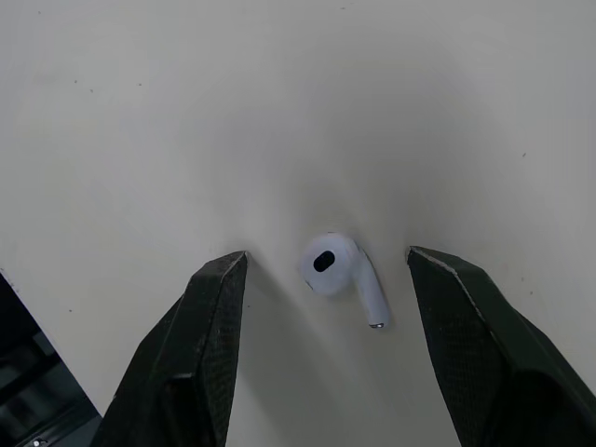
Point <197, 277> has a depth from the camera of 7.8cm.
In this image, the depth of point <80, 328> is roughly 11.0cm.
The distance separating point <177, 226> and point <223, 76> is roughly 4.4cm.
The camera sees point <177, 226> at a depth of 10.5cm.
